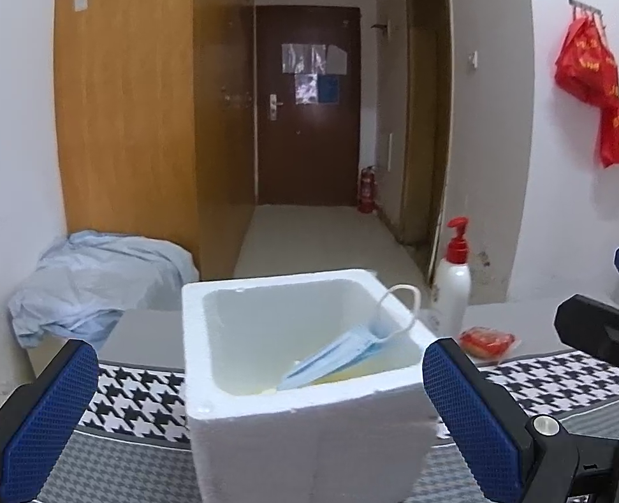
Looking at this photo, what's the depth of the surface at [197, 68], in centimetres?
129.4
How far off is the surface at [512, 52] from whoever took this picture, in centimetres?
131.2
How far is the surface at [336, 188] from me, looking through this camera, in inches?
156.2
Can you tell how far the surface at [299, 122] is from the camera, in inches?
146.3
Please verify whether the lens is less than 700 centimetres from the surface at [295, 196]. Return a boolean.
True
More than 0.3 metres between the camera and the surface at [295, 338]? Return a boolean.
True
